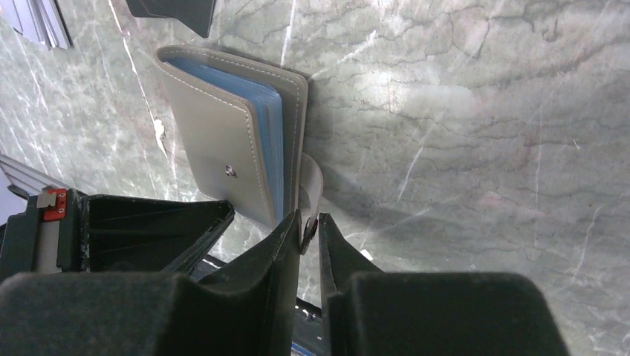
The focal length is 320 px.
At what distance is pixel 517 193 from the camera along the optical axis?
4.94 inches

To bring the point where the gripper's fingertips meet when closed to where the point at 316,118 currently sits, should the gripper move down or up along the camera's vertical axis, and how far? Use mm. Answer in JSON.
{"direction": "up", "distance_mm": 47}

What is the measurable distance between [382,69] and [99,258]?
0.529 ft

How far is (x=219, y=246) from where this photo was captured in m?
0.283

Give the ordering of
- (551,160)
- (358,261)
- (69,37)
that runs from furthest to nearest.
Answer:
(69,37)
(551,160)
(358,261)

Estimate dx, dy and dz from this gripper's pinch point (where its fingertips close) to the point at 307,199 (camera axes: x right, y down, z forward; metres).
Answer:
(-0.002, -0.005, 0.036)

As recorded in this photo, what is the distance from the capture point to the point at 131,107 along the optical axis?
24.8 centimetres

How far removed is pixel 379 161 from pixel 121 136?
24.0cm

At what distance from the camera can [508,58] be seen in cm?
10.5

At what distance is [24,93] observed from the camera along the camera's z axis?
1.156 ft

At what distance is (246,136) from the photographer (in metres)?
0.146

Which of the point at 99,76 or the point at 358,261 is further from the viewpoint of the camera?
the point at 99,76

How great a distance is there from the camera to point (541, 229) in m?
0.127

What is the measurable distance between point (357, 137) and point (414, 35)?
0.168ft

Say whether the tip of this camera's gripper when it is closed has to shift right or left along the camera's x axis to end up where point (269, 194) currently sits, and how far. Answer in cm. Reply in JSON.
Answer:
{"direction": "left", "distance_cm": 2.1}

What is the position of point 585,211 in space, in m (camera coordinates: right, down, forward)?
(0.096, 0.013, 0.116)

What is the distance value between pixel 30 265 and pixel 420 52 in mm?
171

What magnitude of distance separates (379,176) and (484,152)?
4.9cm

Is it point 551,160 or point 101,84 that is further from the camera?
point 101,84

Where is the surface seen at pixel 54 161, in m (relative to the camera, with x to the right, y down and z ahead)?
(-0.347, -0.020, 0.416)

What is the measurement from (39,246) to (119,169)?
20.4cm

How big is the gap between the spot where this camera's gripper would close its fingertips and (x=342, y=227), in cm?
4.4

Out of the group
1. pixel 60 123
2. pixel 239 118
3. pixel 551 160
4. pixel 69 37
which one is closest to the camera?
pixel 551 160

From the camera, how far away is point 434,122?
12.9 centimetres

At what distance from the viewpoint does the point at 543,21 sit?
96 mm

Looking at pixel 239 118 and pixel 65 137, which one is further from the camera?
pixel 65 137

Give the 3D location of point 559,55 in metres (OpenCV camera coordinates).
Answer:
(0.073, -0.037, 0.098)
